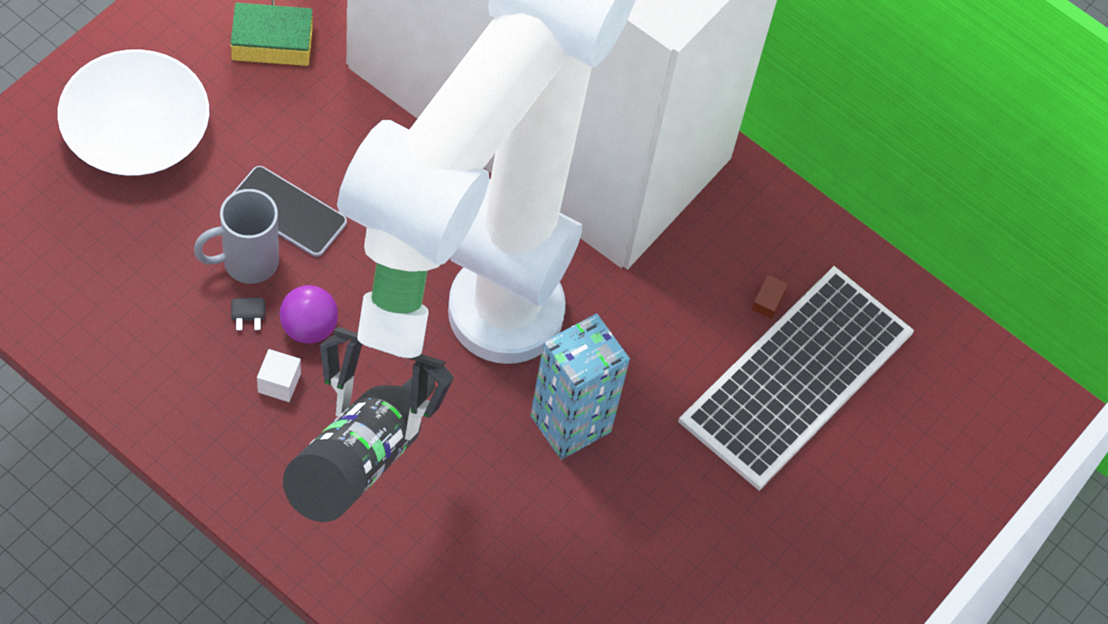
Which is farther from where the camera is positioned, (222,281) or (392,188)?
(222,281)

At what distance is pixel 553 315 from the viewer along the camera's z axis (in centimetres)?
281.5

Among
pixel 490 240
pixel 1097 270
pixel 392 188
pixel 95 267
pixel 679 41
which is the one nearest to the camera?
pixel 392 188

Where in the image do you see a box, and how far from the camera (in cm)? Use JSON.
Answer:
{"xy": [578, 386], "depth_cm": 259.3}

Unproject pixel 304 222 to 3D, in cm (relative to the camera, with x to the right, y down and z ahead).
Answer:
(-31.2, -11.1, 287.7)

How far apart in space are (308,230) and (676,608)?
0.66 meters

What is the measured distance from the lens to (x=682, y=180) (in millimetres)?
2846

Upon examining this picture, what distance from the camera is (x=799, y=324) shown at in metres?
2.86

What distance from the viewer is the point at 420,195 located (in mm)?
2311

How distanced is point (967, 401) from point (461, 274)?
0.65 meters

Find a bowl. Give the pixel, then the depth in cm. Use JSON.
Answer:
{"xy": [133, 112], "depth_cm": 293.7}

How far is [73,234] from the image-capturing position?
2850 mm

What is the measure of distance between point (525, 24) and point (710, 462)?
2.328 ft

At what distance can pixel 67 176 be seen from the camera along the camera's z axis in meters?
2.89

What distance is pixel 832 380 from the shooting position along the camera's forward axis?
2.83 meters

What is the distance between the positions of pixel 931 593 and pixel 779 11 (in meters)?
1.03

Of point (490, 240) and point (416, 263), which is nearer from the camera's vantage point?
point (416, 263)

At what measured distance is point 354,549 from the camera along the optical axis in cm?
268.3

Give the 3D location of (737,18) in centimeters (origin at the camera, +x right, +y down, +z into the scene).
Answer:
(20.6, -33.0, 259.3)
